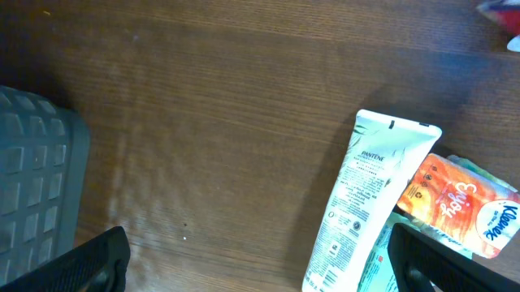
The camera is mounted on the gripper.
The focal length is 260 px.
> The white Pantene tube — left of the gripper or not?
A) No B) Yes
A
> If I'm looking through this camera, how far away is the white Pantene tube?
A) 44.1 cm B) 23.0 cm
B
